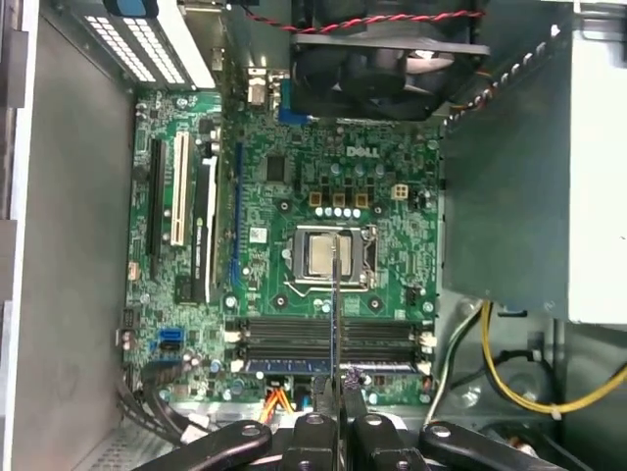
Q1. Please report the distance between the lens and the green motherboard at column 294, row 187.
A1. 31 cm.

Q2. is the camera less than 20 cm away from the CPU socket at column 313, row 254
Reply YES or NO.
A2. NO.

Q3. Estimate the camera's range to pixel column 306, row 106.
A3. 25 cm.

